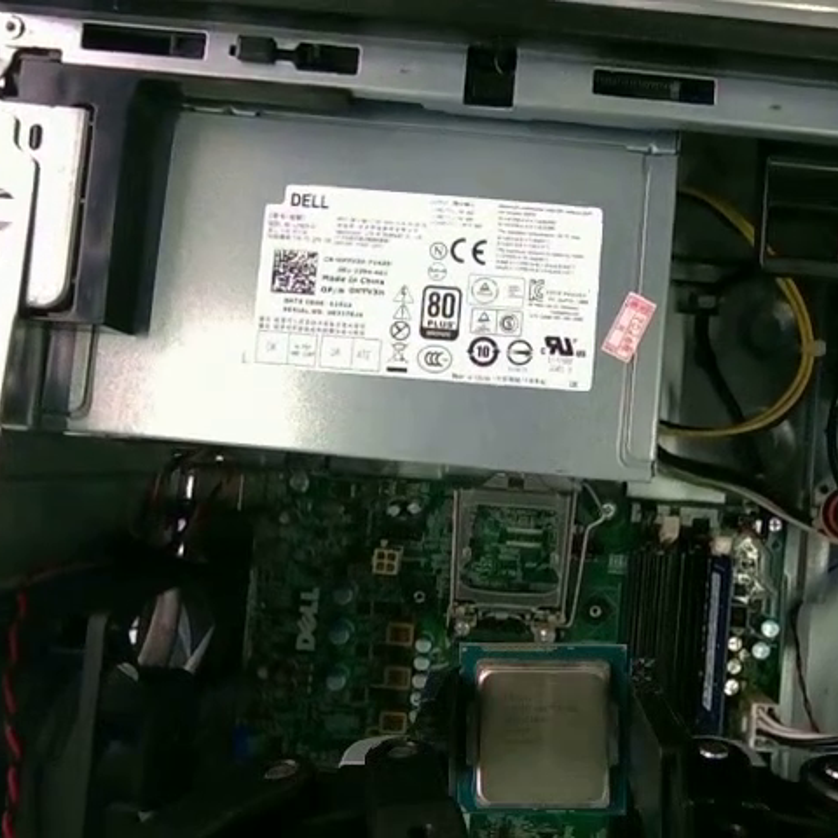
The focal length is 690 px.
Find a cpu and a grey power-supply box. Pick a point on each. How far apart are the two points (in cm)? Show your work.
Cpu: pixel (542, 730), depth ≈ 15.1 cm
Grey power-supply box: pixel (381, 295), depth ≈ 15.7 cm
Difference in the image plane ≈ 10.3 cm
Depth difference = 15.7 − 15.1 = 0.6 cm
Straight-line distance = √(difference in the image plane² + depth difference²) = √(10.3² + 0.6²) = 10.3 cm
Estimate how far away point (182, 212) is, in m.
0.157
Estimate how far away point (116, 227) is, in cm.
14.7
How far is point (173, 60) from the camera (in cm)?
14.9
